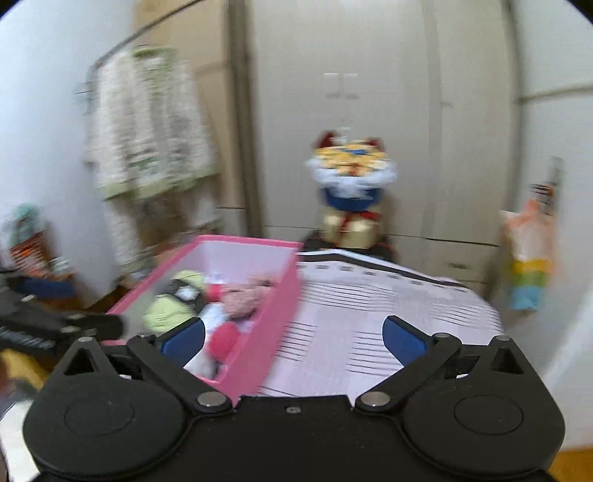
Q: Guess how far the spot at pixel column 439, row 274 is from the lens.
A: about 112.7 cm
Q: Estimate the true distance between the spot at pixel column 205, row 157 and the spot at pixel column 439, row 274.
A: about 118.4 cm
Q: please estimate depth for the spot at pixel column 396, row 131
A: about 90.9 cm
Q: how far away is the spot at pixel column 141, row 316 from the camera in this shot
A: about 38.1 cm
